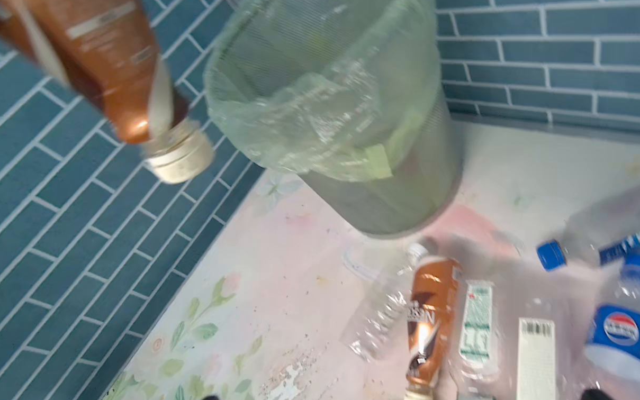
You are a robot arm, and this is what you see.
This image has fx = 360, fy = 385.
The spot at pixel (397, 194) lies at roughly 458 millimetres from the camera.
The camera's distance to the blue-labelled bottle near (622, 331) comes out to 275 millimetres.
The range from the camera to the spot at pixel (35, 153) is 628 millimetres.
From the spot at pixel (227, 190) to the blue-labelled bottle near (622, 331) it is 743 millimetres.
